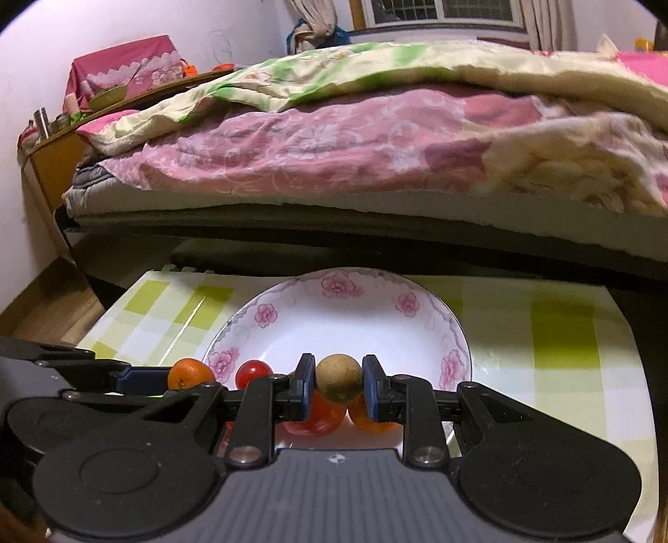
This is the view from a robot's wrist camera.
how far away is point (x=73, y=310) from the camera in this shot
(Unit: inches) 34 in
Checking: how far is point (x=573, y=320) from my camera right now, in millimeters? 181 mm
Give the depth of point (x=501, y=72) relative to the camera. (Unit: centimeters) 16 cm
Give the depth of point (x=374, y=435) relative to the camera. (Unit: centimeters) 17 cm
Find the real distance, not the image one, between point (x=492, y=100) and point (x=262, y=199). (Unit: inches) 8 in
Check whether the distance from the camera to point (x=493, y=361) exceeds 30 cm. No
